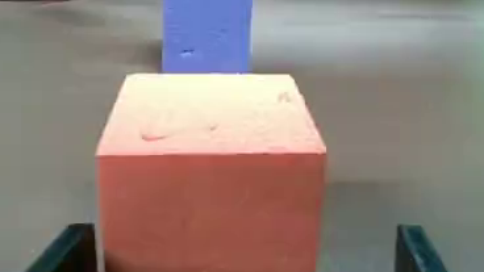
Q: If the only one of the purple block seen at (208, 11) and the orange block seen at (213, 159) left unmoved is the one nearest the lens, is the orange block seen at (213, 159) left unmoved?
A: yes
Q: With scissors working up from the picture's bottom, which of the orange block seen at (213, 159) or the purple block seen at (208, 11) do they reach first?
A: the orange block
